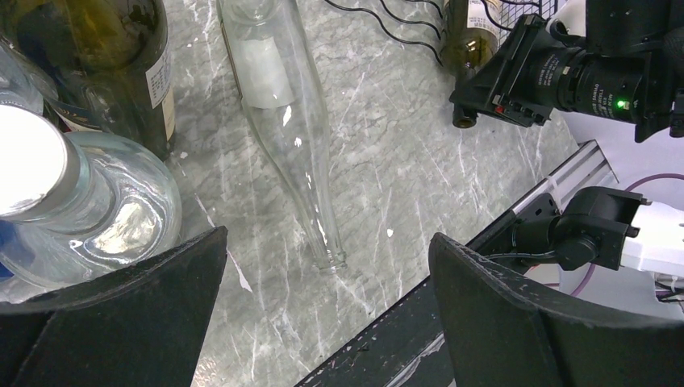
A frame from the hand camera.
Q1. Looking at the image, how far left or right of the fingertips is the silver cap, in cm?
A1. left 8.3

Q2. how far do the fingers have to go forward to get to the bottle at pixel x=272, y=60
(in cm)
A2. 26.4

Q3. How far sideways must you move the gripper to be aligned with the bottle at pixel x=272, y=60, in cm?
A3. left 7.0

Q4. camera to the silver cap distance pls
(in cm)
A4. 10.1

